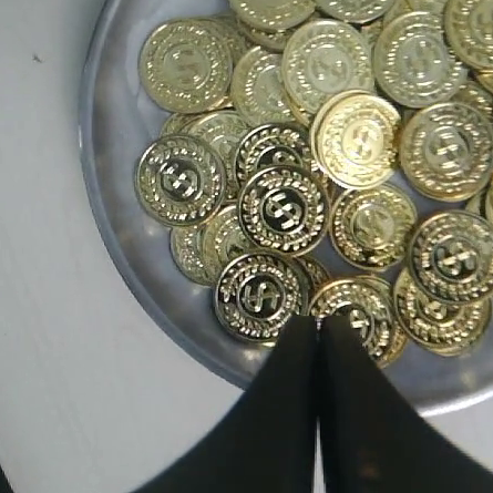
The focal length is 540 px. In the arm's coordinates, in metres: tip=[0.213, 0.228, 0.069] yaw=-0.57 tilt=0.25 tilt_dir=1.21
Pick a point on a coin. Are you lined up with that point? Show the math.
Coin: pixel (180, 174)
Where the gripper would land: (325, 269)
Gap right in the image ≈ -0.053 m
Gap up in the image ≈ 0.035 m
Image right, in the arm's axes = (cos(yaw), sin(yaw)) = (cos(-0.57), sin(-0.57)) = (0.842, -0.540)
Image up, in the arm's axes = (-sin(yaw), cos(yaw)) = (0.540, 0.842)
Move = gap right × image right + gap up × image up = -0.053 × (0.842, -0.540) + 0.035 × (0.540, 0.842) = (-0.026, 0.058) m
Goal = tip + move = (0.213, 0.228) + (-0.026, 0.058) = (0.187, 0.286) m
Distance to move = √((-0.026)² + 0.058²) = 0.064 m
Lined up (within 0.02 m)? 0.064 ≥ 0.02, so no
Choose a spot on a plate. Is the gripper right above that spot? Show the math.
Plate: pixel (121, 121)
Where the gripper would land: (325, 269)
Gap right in the image ≈ -0.076 m
Gap up in the image ≈ 0.054 m
Image right, in the arm's axes = (cos(yaw), sin(yaw)) = (cos(-0.57), sin(-0.57)) = (0.842, -0.540)
Image up, in the arm's axes = (-sin(yaw), cos(yaw)) = (0.540, 0.842)
Move = gap right × image right + gap up × image up = -0.076 × (0.842, -0.540) + 0.054 × (0.540, 0.842) = (-0.035, 0.087) m
Goal = tip + move = (0.213, 0.228) + (-0.035, 0.087) = (0.178, 0.315) m
Distance to move = √((-0.035)² + 0.087²) = 0.094 m
Lined up (within 0.02 m)? 0.094 ≥ 0.02, so no
